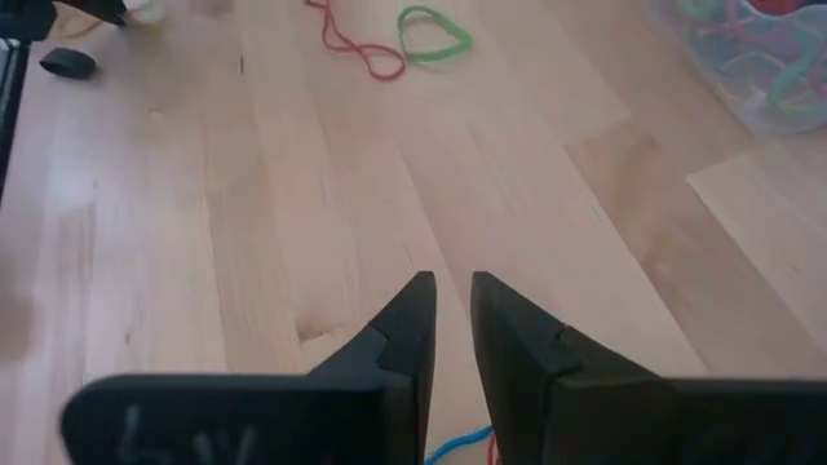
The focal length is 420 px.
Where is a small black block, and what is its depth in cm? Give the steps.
Location: (67, 63)
Edge pixels: (43, 56), (95, 70)
Apparent size = sqrt((95 - 43)**2 + (70 - 56)**2) = 54 px
True size ~ 5.5 cm
Depth = focal length * true size / apparent size = 420 * 5.5 / 54 = 42.8 cm
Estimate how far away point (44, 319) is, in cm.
28.4
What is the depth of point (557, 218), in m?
0.237
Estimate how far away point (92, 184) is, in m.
0.334
